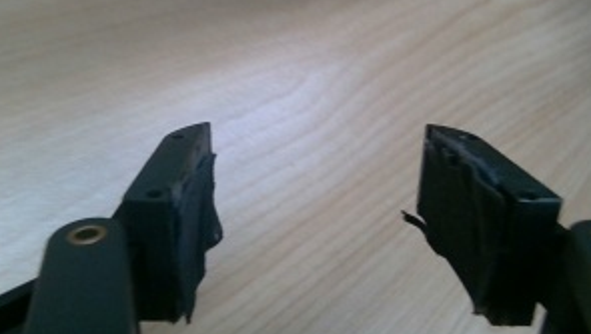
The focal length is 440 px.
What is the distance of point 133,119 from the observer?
0.151 m

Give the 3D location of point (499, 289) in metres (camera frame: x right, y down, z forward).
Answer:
(0.037, 0.022, 0.081)

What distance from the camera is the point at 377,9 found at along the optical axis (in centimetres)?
22.4

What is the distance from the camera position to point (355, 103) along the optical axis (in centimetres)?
19.6

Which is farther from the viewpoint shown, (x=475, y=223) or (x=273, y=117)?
(x=273, y=117)

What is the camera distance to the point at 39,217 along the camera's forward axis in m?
0.128

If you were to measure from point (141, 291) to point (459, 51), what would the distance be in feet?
0.720

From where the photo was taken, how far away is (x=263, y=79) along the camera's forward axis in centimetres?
17.9

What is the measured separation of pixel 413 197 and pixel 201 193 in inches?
4.93

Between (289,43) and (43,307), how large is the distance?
0.159 metres

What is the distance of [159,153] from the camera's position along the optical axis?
0.087 metres

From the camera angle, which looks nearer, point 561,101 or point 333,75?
point 333,75

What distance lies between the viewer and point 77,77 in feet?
0.483

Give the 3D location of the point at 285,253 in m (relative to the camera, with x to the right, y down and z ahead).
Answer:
(-0.004, 0.031, 0.158)

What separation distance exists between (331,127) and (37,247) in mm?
117

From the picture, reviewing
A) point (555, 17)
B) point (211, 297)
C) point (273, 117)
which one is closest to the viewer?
point (211, 297)

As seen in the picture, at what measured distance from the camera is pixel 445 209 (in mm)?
97

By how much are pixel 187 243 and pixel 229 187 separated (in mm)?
81

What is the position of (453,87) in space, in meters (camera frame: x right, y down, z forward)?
(0.081, -0.042, 0.227)

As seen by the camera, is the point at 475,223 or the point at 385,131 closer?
the point at 475,223

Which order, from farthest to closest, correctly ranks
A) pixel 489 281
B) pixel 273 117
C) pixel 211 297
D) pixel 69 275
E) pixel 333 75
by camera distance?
pixel 333 75
pixel 273 117
pixel 211 297
pixel 489 281
pixel 69 275

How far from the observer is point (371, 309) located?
0.165 meters

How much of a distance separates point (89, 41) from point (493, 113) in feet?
0.648
